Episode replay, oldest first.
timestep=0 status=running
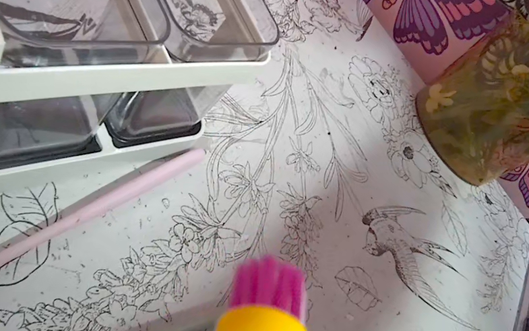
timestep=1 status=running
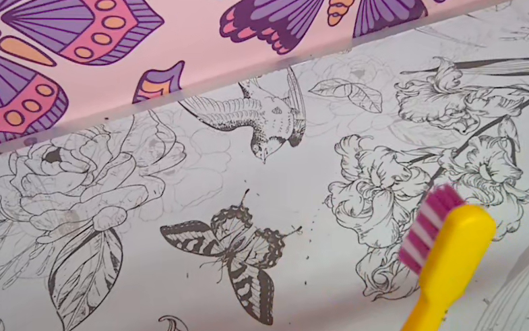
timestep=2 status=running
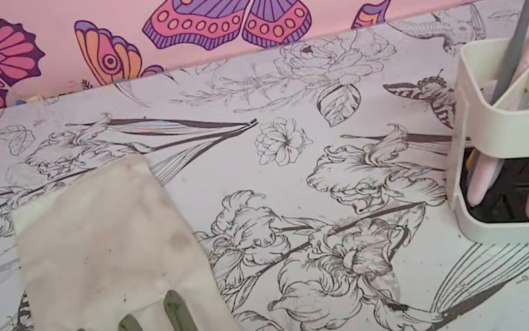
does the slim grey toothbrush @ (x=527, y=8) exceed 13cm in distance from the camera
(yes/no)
yes
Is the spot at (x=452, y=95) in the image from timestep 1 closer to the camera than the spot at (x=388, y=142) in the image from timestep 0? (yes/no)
yes
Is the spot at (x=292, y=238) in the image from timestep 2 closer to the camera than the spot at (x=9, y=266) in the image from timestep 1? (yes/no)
no
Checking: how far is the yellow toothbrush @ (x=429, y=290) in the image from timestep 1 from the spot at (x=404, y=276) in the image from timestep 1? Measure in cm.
roughly 19.4cm
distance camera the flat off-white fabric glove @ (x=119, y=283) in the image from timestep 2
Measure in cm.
roughly 34.7cm
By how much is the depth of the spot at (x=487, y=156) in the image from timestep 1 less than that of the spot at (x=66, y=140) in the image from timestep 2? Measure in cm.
15.4cm
